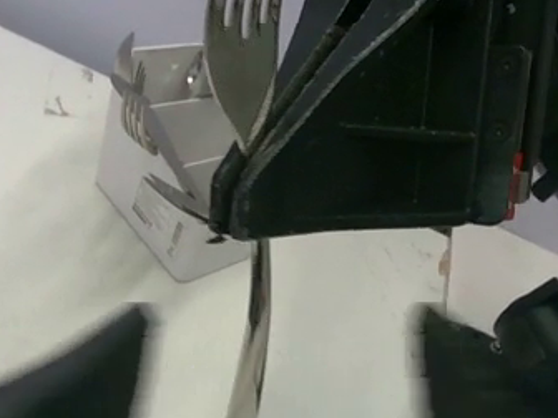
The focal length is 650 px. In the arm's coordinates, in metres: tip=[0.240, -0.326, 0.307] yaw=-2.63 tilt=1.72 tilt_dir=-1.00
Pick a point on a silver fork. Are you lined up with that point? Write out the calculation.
Silver fork: pixel (243, 10)
Going straight down, the gripper lands: below the picture
Error right in the picture ≈ -0.028 m
Error up in the picture ≈ 0.044 m
Picture right, in the arm's axes = (cos(yaw), sin(yaw)) = (cos(-2.63), sin(-2.63)) = (-0.872, -0.490)
Picture up, in the arm's axes = (-sin(yaw), cos(yaw)) = (0.490, -0.872)
Move = error right × picture right + error up × picture up = -0.028 × (-0.872, -0.490) + 0.044 × (0.490, -0.872) = (0.046, -0.025) m
Target = tip + move = (0.240, -0.326) + (0.046, -0.025) = (0.286, -0.351) m
Length of the move = √(0.046² + (-0.025)²) = 0.052 m
Lined up (within 0.02 m)? 0.052 ≥ 0.02, so no
